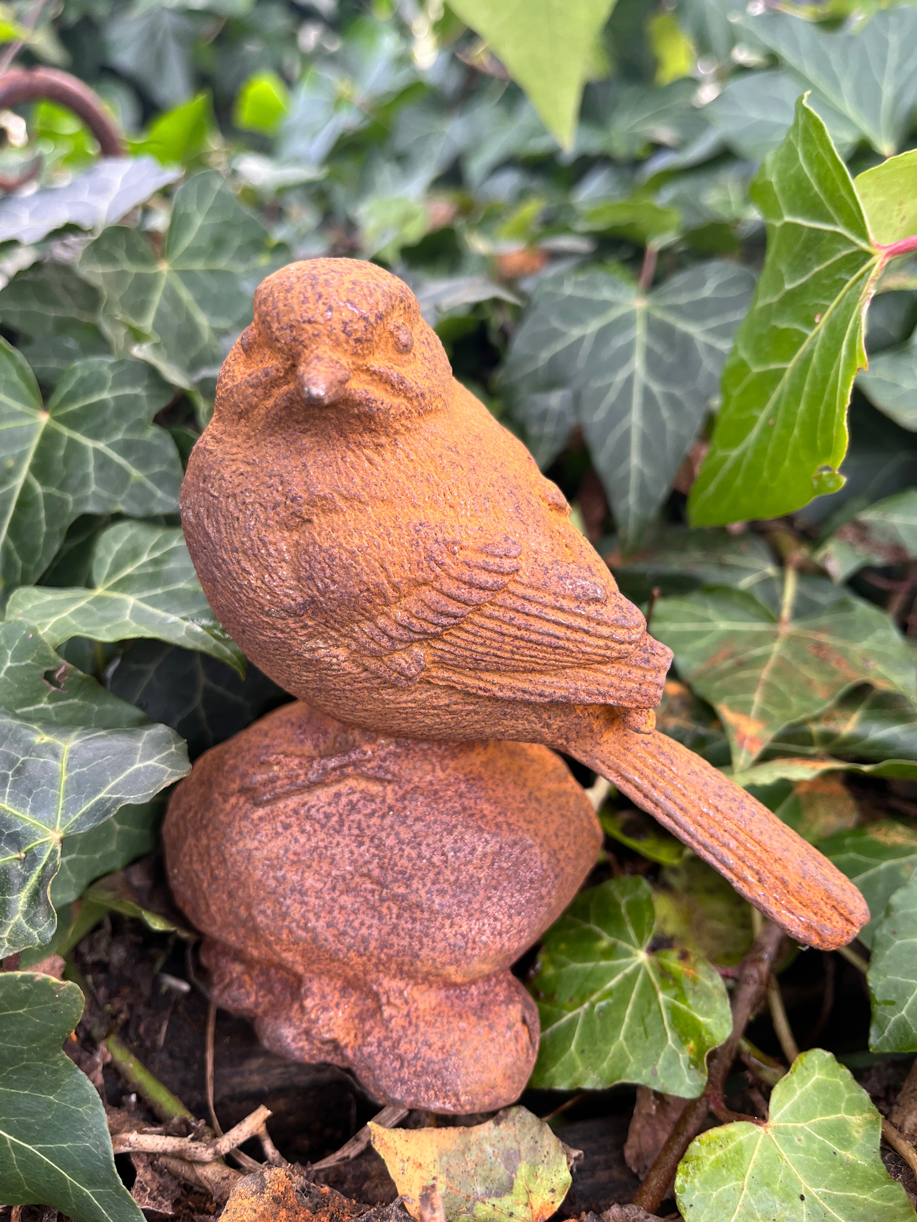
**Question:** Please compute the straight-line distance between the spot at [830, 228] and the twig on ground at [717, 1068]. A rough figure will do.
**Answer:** ~16 cm.

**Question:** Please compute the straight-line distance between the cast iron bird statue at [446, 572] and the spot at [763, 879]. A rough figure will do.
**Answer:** ~7 cm.

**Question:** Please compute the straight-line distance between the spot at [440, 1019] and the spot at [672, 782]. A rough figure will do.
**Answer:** ~6 cm.

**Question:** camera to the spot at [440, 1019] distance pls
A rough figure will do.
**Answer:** ~21 cm.

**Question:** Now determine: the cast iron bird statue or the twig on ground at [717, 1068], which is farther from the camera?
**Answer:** The twig on ground.

